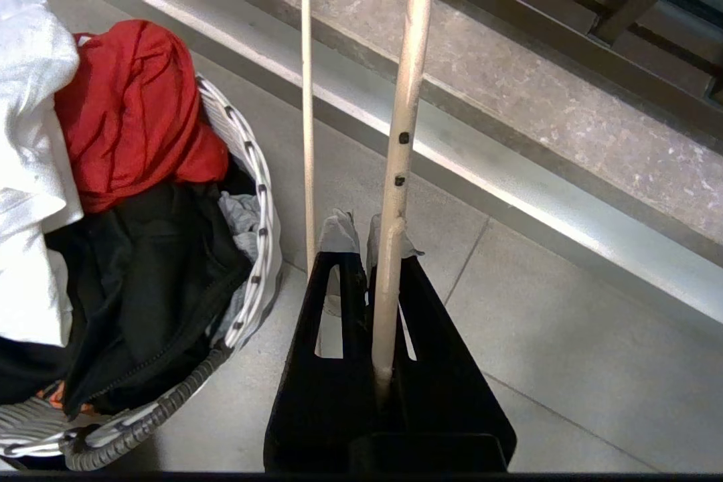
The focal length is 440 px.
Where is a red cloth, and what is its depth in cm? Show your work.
Position in the image: (140, 138)
Edge pixels: (63, 129), (198, 93)
Size in the image = sqrt((198 - 63)^2 + (129 - 93)^2) = 140 px
Real size ≈ 10.8 cm
Distance = focal length * real size / size in the image = 440 * 10.8 / 140 = 33.9 cm
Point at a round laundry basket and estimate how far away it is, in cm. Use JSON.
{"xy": [21, 429], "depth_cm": 34.0}
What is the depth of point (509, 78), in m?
0.450
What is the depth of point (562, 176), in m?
0.470
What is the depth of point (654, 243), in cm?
52.5
